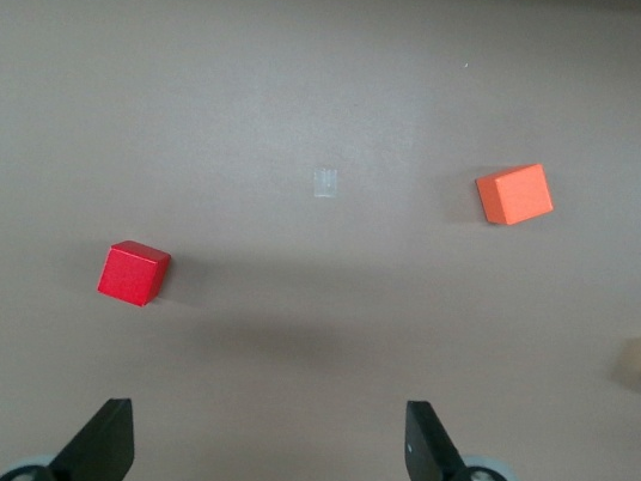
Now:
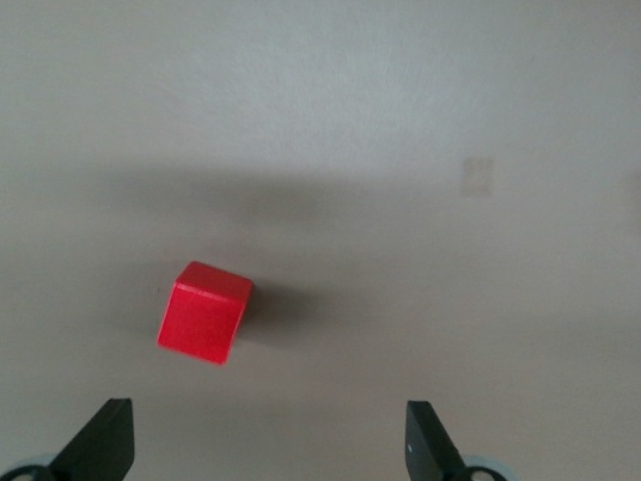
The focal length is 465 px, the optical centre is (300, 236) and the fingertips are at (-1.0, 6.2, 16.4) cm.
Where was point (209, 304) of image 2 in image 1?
[136, 263]
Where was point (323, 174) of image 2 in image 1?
[218, 179]
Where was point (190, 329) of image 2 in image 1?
[120, 280]
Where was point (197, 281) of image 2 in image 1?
[128, 248]
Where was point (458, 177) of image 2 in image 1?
[312, 182]
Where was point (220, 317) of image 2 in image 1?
[143, 273]
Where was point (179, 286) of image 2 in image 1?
[114, 250]
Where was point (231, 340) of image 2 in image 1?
[149, 288]
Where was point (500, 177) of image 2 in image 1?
[341, 181]
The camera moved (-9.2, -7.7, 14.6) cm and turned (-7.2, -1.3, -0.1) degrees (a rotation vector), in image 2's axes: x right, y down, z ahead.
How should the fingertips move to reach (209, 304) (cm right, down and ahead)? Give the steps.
In image 1: (136, 263)
Lens distortion: small
Corrected for the turn = (136, 263) rotated by (7.2, 1.3, 0.1) degrees = (148, 204)
Shift in y = 204 − 304 = -100 px
Pixels from centre = 204 − 236 = -32 px
Depth = (focal length × move down − pixels from centre × move ahead) ÷ shift = (465 × (-7.7) − (-32) × 14.6) ÷ (-100) = (-3580.5 − (-467.2)) ÷ (-100) = -3113.3 ÷ (-100) = 31.1 cm
Right of the camera = (x − centre x) × depth ÷ focal length = (209 − 300) × 31.1 ÷ 465 = -6.1 cm
Down from the camera = (y − centre y) × depth ÷ focal length = (304 − 236) × 31.1 ÷ 465 = 4.5 cm
Offset = (right, down, depth) − fingertips = (-6.1, 4.5, 31.1) − (-1.0, 6.2, 16.4) = (-5.1, -1.7, 14.7) cm
Between the fingers? no
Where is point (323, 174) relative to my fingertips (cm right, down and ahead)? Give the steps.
In image 1: (218, 179)
Lens distortion: small
Corrected for the turn = (218, 179) rotated by (7.2, 1.3, 0.1) degrees = (227, 119)
Shift in x = 227 − 323 = -96 px
Pixels from centre = 227 − 300 = -73 px
Depth = (focal length × move right − pixels from centre × move ahead) ÷ shift = (465 × (-9.2) − (-73) × 14.6) ÷ (-96) = (-4278 − (-1065.8)) ÷ (-96) = -3212.2 ÷ (-96) = 33.5 cm
Right of the camera = (x − centre x) × depth ÷ focal length = (323 − 300) × 33.5 ÷ 465 = 1.7 cm
Down from the camera = (y − centre y) × depth ÷ focal length = (174 − 236) × 33.5 ÷ 465 = -4.5 cm
Offset = (right, down, depth) − fingertips = (1.7, -4.5, 33.5) − (-1.0, 6.2, 16.4) = (2.7, -10.7, 17.1) cm
Between the fingers? no
